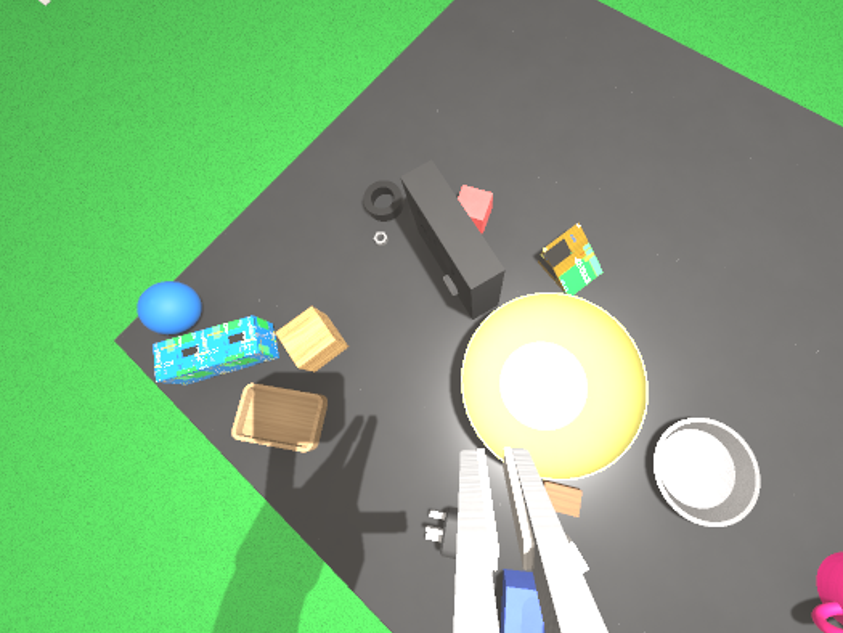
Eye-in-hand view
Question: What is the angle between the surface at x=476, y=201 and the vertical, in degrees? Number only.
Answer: 90

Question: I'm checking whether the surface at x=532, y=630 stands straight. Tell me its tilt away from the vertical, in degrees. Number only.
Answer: 90

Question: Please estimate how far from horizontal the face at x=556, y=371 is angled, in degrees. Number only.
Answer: 0

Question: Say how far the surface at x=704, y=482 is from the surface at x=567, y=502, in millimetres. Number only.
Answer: 154

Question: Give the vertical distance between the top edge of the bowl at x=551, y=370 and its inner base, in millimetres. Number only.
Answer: 66

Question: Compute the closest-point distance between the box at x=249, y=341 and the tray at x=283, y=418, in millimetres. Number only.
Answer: 25

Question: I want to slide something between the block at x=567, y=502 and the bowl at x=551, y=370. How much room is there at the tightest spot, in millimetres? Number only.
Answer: 27

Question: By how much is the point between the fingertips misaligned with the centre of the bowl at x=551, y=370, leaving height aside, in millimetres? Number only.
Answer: 84

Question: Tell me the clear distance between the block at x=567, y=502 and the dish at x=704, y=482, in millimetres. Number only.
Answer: 78

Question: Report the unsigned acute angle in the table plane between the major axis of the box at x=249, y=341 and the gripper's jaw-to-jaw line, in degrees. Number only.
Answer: 15

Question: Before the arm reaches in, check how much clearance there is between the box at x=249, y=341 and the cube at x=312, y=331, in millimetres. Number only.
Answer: 22

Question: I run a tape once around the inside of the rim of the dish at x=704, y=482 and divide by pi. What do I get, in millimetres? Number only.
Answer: 98

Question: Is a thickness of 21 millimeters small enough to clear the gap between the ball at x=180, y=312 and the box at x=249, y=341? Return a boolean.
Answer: false

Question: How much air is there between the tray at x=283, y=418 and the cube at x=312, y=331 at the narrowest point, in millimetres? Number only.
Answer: 26

